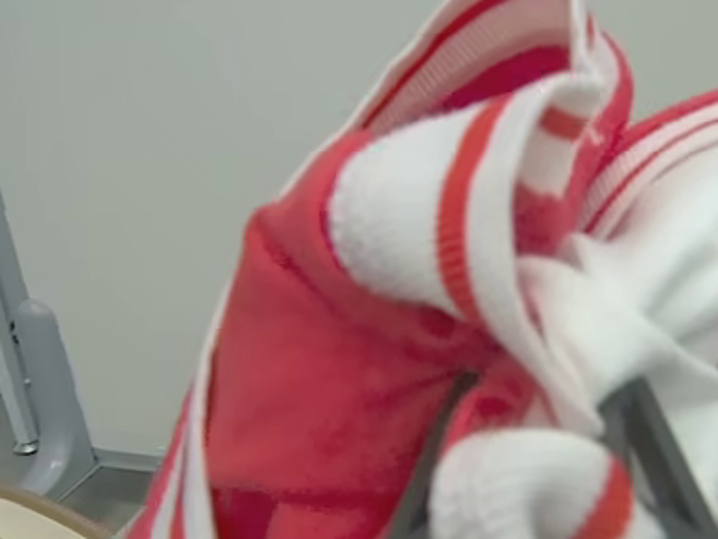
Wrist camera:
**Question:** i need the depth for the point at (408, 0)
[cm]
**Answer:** 69.5 cm

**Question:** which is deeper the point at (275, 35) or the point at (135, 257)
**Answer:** the point at (135, 257)

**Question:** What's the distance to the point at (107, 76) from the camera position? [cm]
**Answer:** 82.9 cm

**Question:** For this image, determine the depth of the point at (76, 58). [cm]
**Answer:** 83.4 cm

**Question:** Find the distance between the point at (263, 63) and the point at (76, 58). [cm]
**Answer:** 17.0 cm

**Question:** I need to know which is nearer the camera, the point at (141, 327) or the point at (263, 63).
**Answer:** the point at (263, 63)

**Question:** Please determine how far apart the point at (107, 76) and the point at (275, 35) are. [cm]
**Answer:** 16.3 cm

